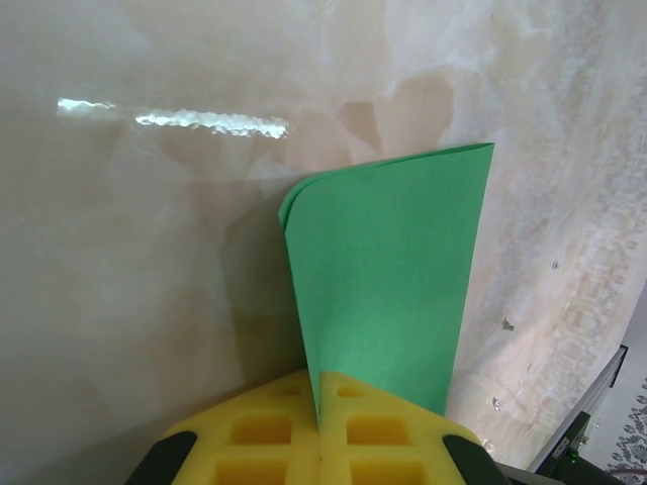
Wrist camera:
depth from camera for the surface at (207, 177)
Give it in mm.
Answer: It's 62 mm away.
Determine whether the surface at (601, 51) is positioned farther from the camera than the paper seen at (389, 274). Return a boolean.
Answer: true
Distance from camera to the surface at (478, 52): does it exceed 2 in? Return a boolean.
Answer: true
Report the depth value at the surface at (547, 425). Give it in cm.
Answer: Its depth is about 35.5 cm.
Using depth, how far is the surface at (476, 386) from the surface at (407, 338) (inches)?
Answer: About 3.6 in apart.
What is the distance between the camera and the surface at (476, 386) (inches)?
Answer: Roughly 7.2 in.
